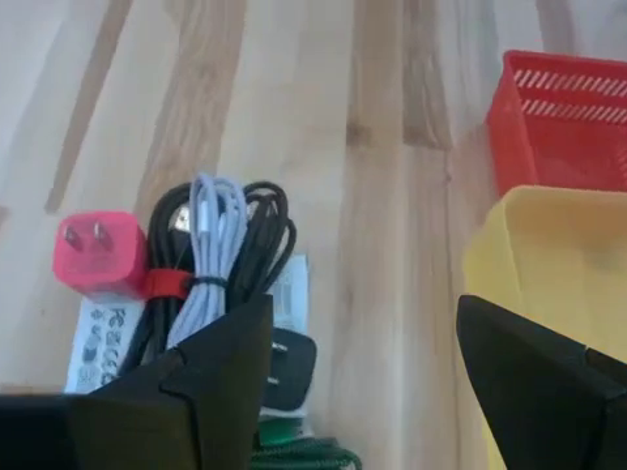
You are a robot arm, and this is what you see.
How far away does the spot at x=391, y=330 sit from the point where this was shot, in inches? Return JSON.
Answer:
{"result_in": 10.4}
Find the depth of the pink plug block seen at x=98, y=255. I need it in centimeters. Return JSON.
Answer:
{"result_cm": 18.9}
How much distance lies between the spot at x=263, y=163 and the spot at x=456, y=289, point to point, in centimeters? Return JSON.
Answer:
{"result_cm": 15.8}
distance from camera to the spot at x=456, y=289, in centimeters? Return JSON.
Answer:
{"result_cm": 28.0}
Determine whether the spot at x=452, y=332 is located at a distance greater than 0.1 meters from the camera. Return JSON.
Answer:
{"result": true}
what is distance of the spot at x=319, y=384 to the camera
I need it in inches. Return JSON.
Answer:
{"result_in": 9.8}
